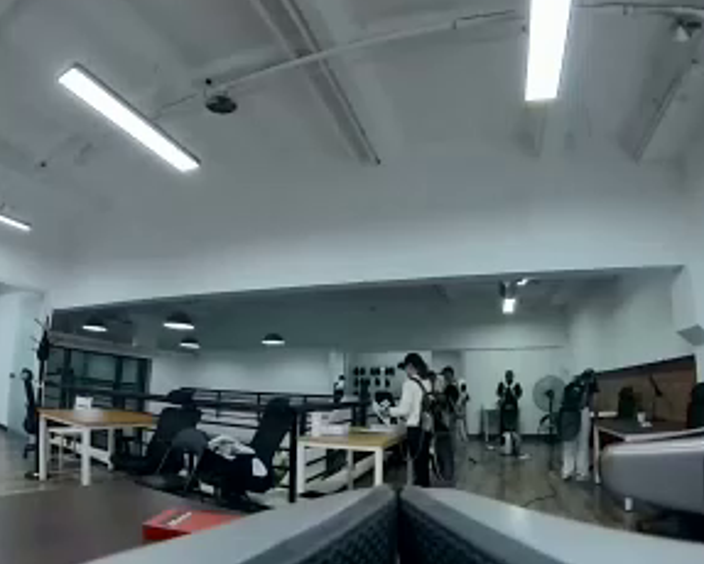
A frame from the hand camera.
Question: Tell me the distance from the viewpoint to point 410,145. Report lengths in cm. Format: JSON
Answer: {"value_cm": 337.6}

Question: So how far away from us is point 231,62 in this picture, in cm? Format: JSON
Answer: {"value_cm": 261.6}

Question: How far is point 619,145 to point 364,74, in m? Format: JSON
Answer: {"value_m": 2.284}

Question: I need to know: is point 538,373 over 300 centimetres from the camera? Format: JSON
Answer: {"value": true}

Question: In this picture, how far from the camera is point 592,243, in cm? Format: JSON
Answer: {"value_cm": 261.8}

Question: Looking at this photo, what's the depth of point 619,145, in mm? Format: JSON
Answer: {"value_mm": 2725}

